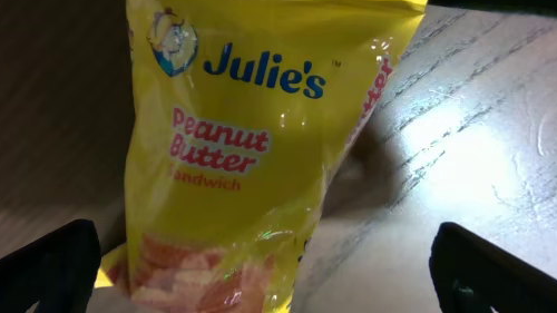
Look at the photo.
(1) What about the yellow packet seen at (273, 28), within 30 mm of the jaw tips?
Solution: no
